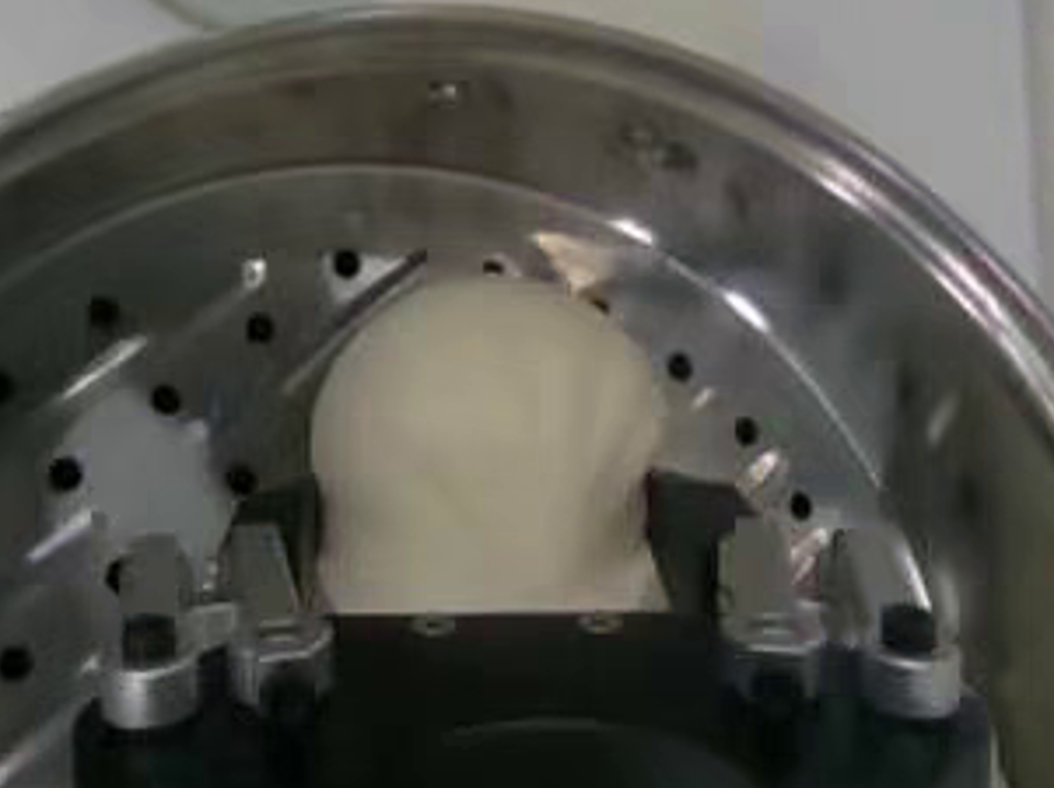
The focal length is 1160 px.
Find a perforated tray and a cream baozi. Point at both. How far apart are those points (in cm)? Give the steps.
Perforated tray: at (12, 590), depth ≈ 22.4 cm
Cream baozi: at (481, 415), depth ≈ 22.7 cm
Difference across the image ≈ 9.8 cm
Depth difference = 22.7 − 22.4 = 0.3 cm
Straight-line distance = √(difference across the image² + depth difference²) = √(9.8² + 0.3²) = 9.8 cm
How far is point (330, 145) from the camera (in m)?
0.25
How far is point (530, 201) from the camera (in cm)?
27.2
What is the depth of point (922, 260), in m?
0.23
